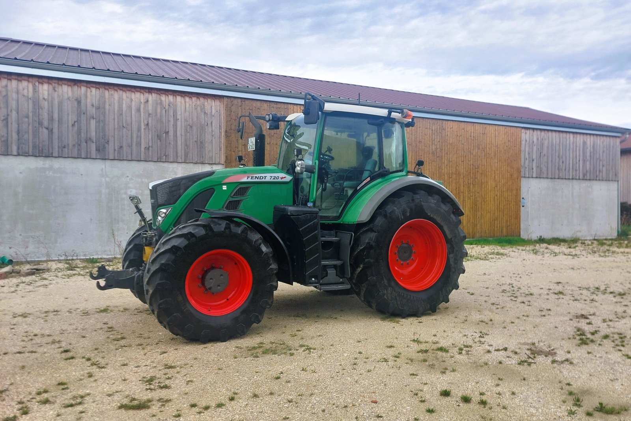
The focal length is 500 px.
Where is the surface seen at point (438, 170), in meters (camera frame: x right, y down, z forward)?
(3.69, -1.21, 14.95)

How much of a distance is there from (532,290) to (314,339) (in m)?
4.22

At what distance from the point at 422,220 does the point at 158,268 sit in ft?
10.4

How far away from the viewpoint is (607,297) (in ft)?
23.4

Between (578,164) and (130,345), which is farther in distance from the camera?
(578,164)

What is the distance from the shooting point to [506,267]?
393 inches

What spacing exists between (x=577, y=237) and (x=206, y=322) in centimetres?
1611

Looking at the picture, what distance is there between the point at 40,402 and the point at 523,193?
15713 millimetres

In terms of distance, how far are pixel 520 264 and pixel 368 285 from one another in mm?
5959

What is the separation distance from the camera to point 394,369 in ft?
13.4

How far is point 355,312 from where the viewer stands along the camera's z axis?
6.11 meters

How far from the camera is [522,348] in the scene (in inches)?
185

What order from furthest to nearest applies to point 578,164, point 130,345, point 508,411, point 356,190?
point 578,164, point 356,190, point 130,345, point 508,411

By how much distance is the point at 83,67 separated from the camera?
10.6 meters

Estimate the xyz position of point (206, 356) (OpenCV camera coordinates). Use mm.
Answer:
(-951, 1275, 4355)

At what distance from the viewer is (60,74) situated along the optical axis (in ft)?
34.7

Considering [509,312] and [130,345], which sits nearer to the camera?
[130,345]

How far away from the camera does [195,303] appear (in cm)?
475

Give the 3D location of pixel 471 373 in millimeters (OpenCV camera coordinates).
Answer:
(1264, 1318, 4035)

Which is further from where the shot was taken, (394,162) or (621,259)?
(621,259)

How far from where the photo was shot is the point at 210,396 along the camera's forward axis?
354cm

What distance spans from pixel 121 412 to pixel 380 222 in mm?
3381

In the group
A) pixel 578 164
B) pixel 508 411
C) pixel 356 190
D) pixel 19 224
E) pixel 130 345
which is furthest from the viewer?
pixel 578 164
